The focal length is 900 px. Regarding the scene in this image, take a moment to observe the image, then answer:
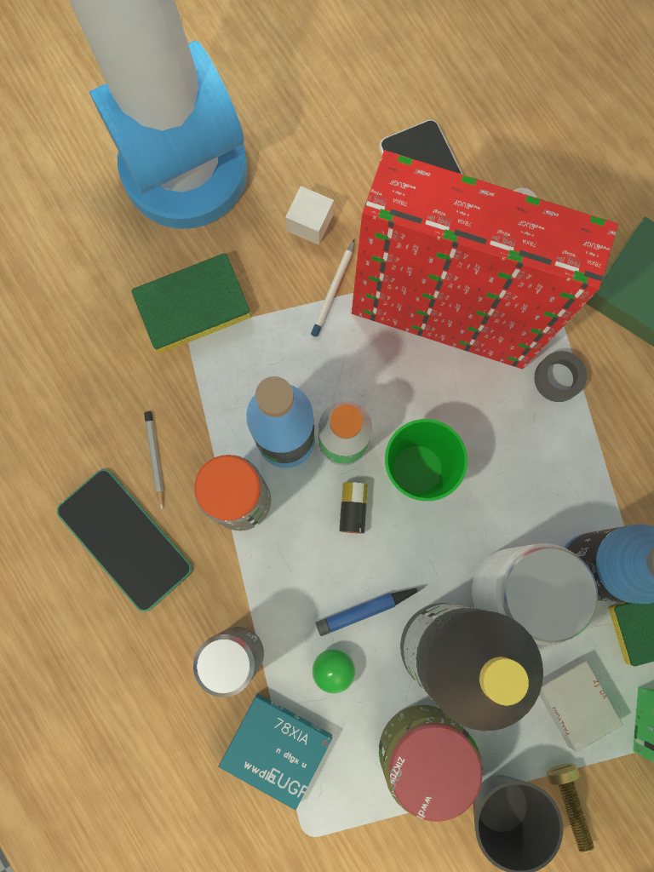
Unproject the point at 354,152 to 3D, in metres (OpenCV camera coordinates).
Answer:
(0.031, -0.313, 0.988)

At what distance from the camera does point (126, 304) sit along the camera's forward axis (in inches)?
37.79

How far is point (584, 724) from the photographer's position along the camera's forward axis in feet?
2.831

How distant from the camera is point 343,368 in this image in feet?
3.115

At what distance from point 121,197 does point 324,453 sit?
1.191 feet

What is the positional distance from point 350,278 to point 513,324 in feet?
0.702

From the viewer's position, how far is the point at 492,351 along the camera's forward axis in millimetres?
923

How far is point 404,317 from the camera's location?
0.909 metres

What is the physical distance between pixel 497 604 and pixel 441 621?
3.36 inches

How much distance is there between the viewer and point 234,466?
78.9 cm

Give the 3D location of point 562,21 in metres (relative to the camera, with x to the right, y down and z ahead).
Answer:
(0.266, -0.469, 1.015)

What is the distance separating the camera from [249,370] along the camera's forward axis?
949 mm

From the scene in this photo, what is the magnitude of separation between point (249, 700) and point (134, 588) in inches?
6.32

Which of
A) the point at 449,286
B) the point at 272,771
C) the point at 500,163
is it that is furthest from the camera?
the point at 500,163

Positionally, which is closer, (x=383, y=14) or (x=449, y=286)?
(x=449, y=286)

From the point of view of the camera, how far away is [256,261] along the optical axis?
968mm

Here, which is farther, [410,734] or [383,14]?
[383,14]

